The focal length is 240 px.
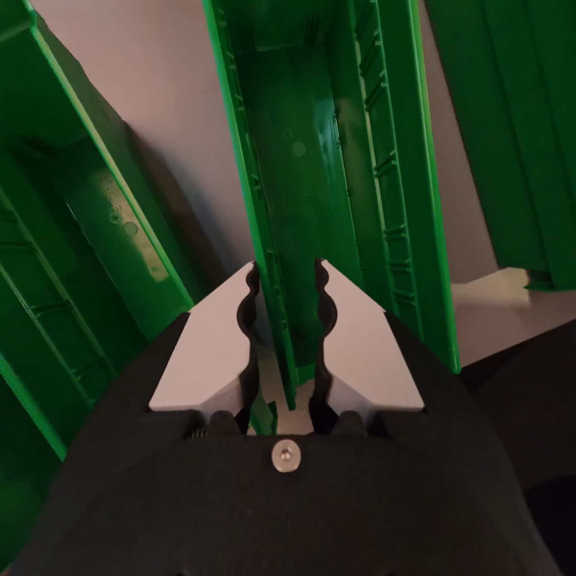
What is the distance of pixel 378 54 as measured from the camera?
0.148 m

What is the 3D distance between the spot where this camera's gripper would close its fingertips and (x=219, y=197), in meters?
0.117

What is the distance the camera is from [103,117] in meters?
0.144

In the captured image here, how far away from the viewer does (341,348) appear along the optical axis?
78mm

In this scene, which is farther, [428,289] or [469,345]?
[469,345]

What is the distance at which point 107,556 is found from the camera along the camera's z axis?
3.8 cm

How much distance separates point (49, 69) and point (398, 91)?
0.696 ft

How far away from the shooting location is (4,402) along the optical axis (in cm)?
18.5

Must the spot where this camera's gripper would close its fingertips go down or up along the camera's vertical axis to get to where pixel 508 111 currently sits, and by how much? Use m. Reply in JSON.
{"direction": "up", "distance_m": 0.116}

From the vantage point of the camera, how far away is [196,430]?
6.2 cm

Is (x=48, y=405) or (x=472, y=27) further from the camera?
(x=472, y=27)

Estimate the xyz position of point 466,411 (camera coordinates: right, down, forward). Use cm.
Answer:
(4.5, 3.1, 6.1)

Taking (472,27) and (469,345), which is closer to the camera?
(472,27)

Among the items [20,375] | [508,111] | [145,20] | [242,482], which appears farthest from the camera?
[145,20]

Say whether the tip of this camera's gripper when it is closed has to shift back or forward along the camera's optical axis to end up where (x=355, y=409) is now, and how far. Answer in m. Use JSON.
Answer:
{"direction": "back", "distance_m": 0.087}

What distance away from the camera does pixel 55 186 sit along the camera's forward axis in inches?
8.32

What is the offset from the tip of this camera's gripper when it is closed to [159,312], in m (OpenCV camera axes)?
(-0.122, 0.038, 0.076)

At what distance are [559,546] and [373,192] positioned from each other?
379 mm

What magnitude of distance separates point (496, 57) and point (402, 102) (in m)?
0.109

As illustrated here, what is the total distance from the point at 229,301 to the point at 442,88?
282 mm

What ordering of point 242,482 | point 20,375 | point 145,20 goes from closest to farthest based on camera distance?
point 242,482, point 20,375, point 145,20

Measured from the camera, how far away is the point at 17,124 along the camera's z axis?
17.1 centimetres

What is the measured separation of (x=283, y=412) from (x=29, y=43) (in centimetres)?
31.8

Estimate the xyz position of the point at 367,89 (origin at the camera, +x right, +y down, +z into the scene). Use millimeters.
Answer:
(55, -137, 166)

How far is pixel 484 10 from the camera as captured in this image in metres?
0.171

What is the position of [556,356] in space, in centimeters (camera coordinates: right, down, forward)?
(30.6, 7.8, 27.5)

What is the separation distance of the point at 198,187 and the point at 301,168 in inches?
3.76
